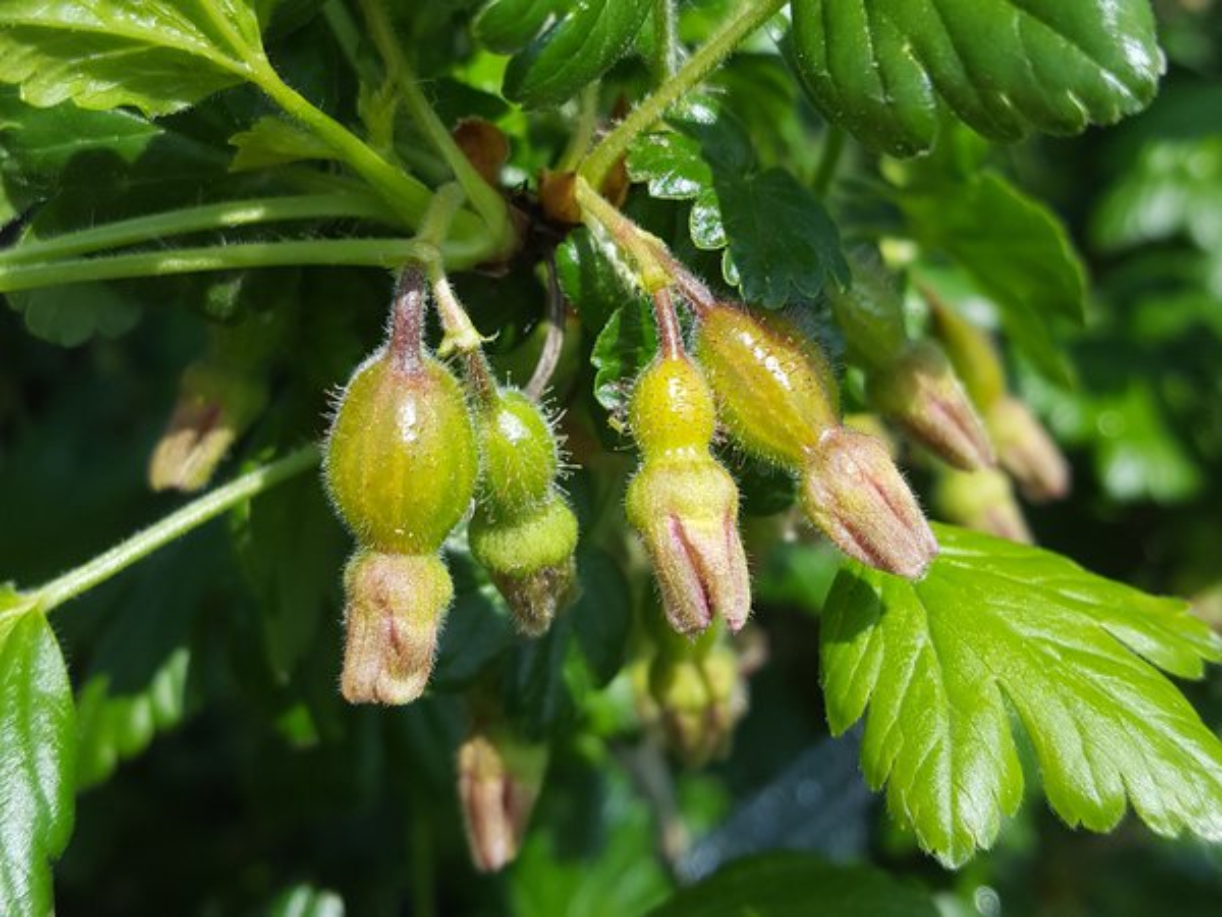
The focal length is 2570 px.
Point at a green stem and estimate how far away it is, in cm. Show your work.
Location: (172, 528)
Edges: (33, 606), (316, 449)
Apparent span = sqrt((316 - 33)^2 + (606 - 449)^2) = 324 px
True span: about 1.8 cm
Depth = focal length * true span / apparent span = 2570 * 1.8 / 324 = 14.3 cm
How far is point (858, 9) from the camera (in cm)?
13.1
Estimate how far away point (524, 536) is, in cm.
13.6
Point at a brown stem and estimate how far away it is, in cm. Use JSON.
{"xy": [552, 335], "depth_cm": 14.1}
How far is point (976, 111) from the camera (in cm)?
12.9
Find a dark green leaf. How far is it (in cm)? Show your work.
Location: (742, 208)
Edges: (658, 133), (823, 286)
Apparent span = sqrt((823 - 658)^2 + (286 - 133)^2) = 225 px
True span: about 1.2 cm
Depth = focal length * true span / apparent span = 2570 * 1.2 / 225 = 13.7 cm
